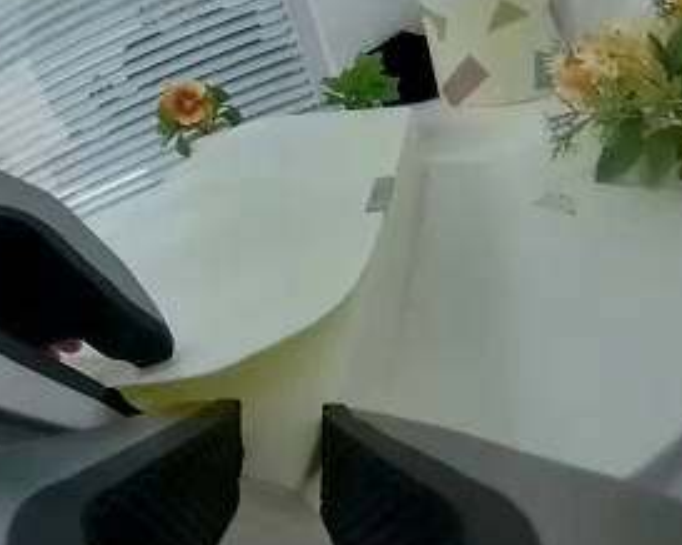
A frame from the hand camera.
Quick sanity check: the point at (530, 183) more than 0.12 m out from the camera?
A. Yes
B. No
A
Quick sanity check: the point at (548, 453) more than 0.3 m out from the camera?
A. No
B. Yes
A
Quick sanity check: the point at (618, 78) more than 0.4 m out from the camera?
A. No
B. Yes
A
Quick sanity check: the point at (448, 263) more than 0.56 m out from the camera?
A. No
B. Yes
A
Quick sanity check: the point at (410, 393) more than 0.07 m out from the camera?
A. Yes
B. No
A
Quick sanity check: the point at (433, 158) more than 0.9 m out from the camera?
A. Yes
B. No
B
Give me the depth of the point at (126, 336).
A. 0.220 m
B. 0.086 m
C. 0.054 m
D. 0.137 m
D
